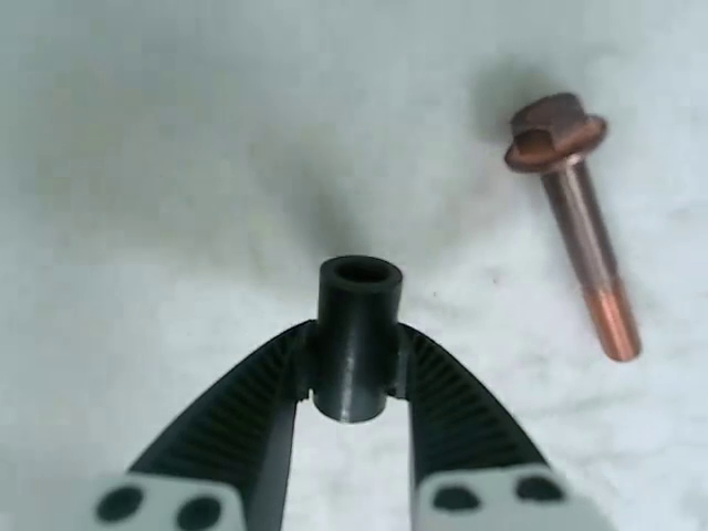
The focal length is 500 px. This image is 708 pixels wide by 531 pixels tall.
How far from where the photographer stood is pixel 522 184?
0.12 meters

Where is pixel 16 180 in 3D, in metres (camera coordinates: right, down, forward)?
(-0.085, -0.021, 0.123)

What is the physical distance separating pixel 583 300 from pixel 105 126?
0.12 metres

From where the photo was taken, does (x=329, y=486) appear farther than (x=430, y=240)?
Yes

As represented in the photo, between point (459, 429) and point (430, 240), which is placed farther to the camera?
point (430, 240)

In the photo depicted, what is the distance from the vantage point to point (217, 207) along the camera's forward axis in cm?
12.4

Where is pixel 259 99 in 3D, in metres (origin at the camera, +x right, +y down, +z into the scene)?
(-0.023, -0.037, 0.112)

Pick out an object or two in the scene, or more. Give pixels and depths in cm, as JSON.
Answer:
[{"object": "table", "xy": [167, 133], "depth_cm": 11.6}, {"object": "black sleeve", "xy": [360, 304], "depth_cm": 10.9}]

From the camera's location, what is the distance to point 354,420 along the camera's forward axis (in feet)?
0.39

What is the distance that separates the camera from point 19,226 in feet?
0.42

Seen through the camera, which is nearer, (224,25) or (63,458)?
(224,25)

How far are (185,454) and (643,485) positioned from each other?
0.14m

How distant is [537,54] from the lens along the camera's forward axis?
10.5cm

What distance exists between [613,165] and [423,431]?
0.08 meters

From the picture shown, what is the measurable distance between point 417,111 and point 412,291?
1.83 inches

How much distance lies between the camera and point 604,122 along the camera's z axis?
0.10 m

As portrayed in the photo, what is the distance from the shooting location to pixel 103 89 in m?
0.11

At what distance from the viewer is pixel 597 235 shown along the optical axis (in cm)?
11.8
